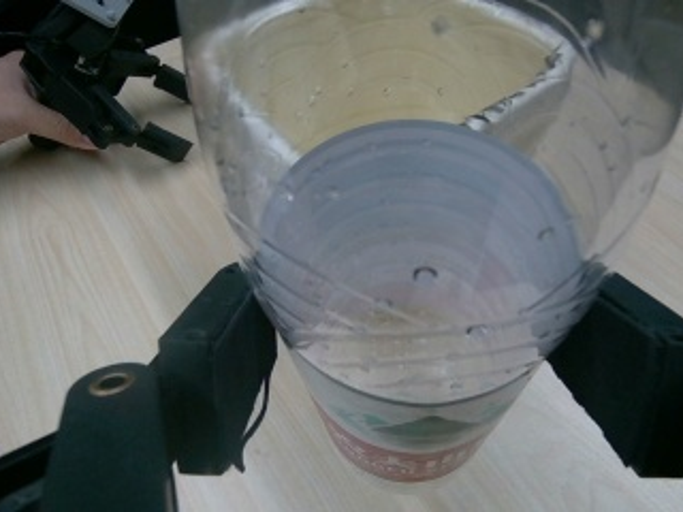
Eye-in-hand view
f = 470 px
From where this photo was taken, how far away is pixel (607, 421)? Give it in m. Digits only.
0.080
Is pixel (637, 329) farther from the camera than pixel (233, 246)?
Nope
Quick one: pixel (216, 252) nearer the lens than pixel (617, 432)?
Nope
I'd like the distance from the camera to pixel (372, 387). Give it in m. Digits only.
0.075
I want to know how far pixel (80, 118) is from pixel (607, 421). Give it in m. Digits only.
0.401
